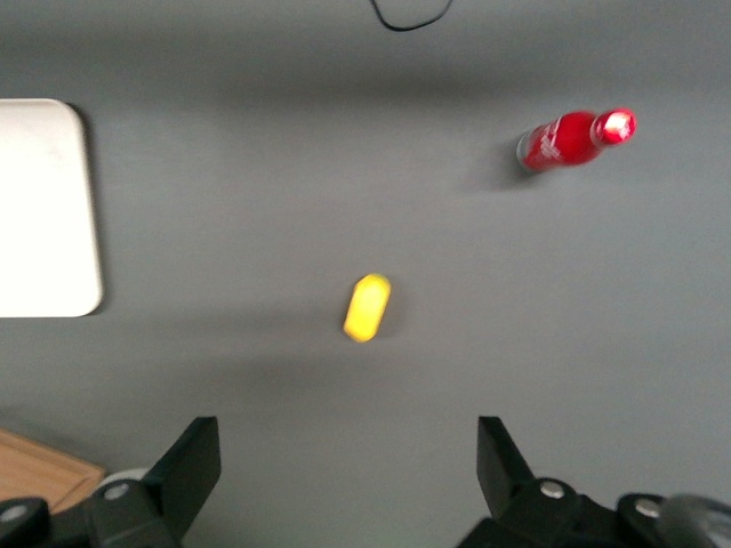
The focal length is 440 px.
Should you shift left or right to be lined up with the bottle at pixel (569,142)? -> Going by the photo, right.
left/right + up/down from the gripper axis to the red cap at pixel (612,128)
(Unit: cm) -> Move 19.5cm to the right and 14.2cm up.
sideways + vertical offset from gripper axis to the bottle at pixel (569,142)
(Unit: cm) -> It's 18.4cm to the right and 14.0cm up in the gripper's frame.
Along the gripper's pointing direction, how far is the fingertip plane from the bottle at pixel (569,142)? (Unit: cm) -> 25.3cm in the pointing direction.
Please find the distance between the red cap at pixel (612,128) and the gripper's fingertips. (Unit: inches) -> 12.4in in a straight line.
